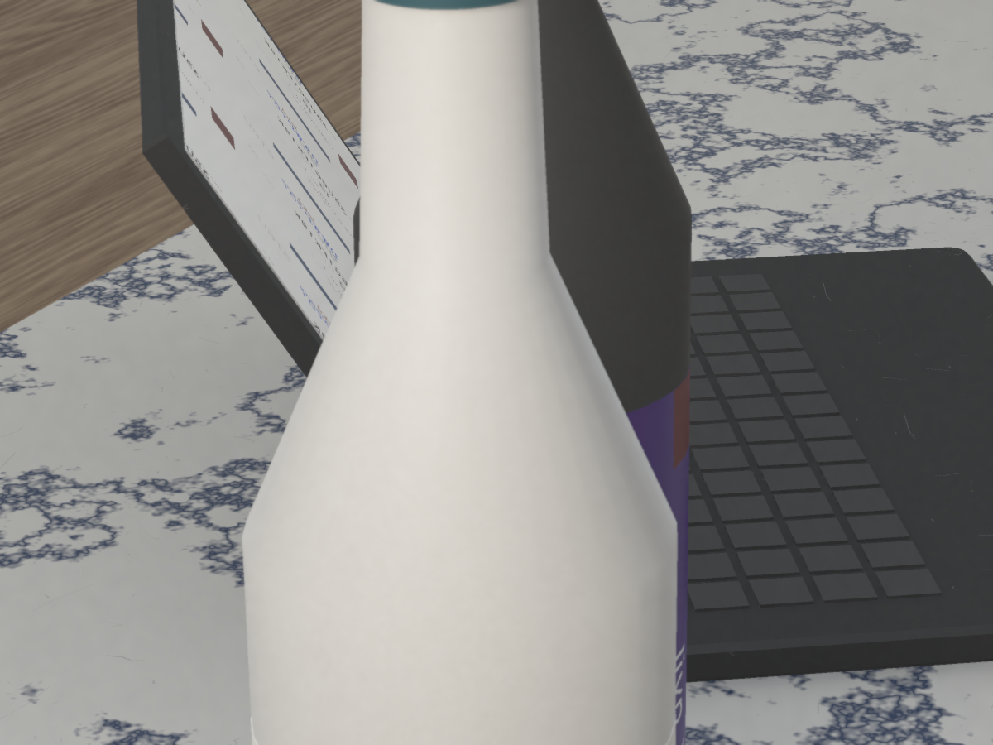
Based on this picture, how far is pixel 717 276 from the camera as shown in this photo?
1124mm

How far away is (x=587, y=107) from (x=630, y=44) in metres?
0.803

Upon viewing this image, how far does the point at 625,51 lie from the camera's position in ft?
4.698

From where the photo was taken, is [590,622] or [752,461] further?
[752,461]

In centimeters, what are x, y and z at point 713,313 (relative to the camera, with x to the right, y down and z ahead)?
(7.8, -2.1, 108.9)

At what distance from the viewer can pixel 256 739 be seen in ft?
1.748

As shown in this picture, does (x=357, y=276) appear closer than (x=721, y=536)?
Yes

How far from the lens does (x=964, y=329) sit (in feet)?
3.521

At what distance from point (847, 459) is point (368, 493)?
19.32 inches

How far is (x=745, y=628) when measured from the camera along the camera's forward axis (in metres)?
0.865

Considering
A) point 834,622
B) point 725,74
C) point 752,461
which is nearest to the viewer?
point 834,622

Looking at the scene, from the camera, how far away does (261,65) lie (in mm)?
1015

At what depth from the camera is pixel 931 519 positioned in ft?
3.052

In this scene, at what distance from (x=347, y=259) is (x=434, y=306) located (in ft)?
1.466

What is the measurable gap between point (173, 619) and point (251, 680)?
1.234 feet

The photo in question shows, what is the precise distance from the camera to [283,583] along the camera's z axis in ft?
1.662

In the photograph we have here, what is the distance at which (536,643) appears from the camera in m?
0.497

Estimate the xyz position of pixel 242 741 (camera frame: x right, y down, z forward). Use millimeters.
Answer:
(-70, 102, 834)

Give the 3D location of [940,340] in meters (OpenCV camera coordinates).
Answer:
(0.156, -0.011, 1.064)

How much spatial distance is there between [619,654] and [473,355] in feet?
0.188

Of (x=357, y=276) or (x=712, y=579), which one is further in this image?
(x=712, y=579)

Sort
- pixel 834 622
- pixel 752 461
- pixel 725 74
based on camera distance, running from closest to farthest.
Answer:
pixel 834 622, pixel 752 461, pixel 725 74
